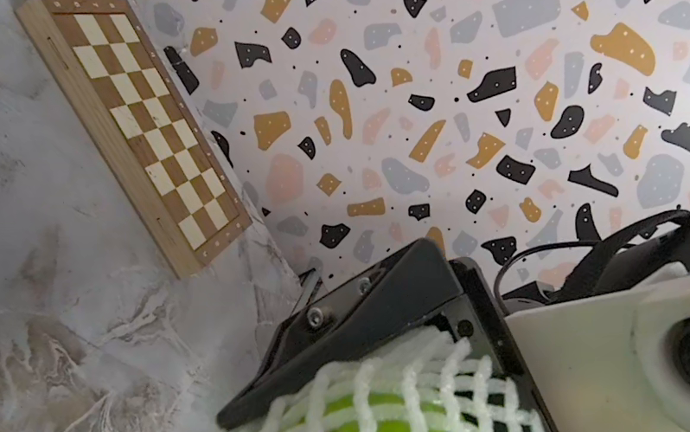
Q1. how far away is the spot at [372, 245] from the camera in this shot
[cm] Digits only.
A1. 76.0

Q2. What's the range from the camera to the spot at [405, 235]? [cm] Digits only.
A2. 74.9

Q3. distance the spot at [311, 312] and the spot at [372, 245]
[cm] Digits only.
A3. 56.9

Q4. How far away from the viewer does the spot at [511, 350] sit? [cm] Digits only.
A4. 18.7

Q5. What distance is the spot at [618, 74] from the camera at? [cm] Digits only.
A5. 65.5

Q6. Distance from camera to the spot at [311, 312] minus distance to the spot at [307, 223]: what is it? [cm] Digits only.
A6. -56.9

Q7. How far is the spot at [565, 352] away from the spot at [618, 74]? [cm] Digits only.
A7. 56.6

